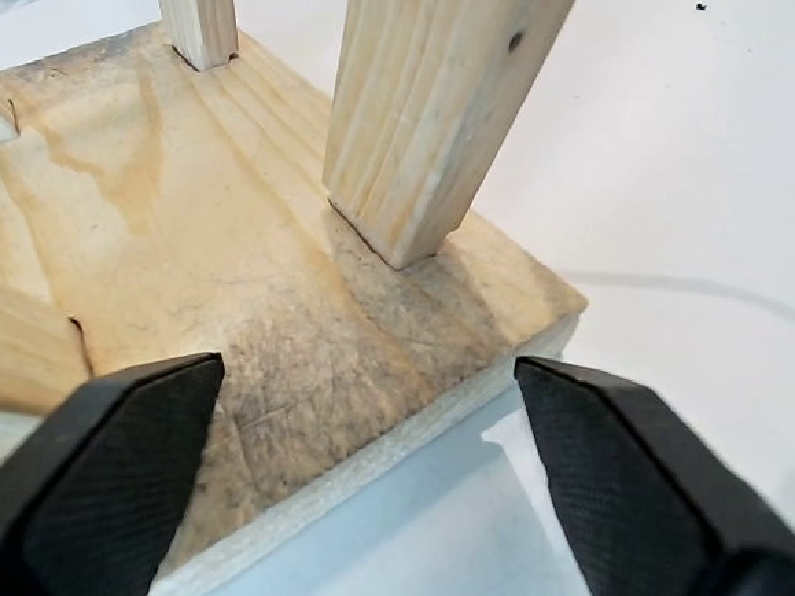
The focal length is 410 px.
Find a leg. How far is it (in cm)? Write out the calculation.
Location: (440, 102)
Opposite edges: (341, 49), (506, 133)
Size in pixels = √((506 - 341)² + (133 - 49)²) = 185 px
Real size ≈ 4.3 cm
Distance = focal length · real size / size in pixels = 410 · 4.3 / 185 = 9.5 cm
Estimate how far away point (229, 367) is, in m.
0.101
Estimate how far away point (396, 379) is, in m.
0.099
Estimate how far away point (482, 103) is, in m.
0.086
